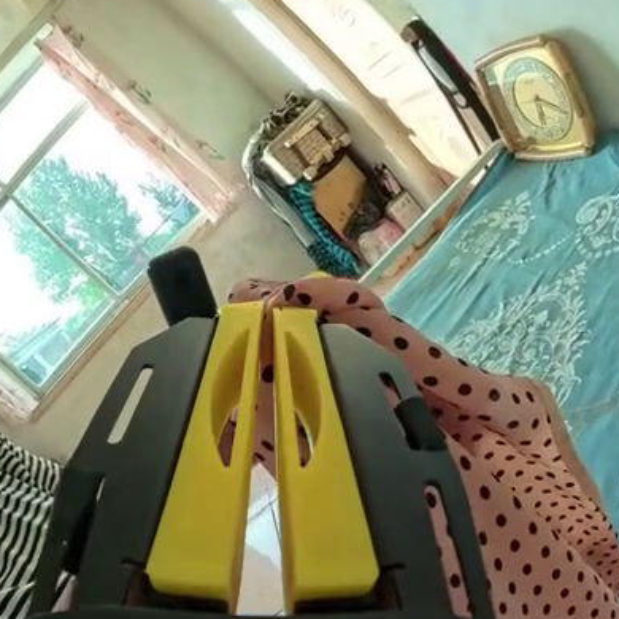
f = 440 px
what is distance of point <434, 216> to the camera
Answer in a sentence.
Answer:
The range from the camera to point <434, 216> is 5.0 feet.
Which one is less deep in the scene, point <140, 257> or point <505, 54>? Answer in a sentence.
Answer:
In this photo, of point <140, 257> and point <505, 54>, the one closer to the camera is point <505, 54>.
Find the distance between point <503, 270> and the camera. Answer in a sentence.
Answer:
The depth of point <503, 270> is 3.8 feet.
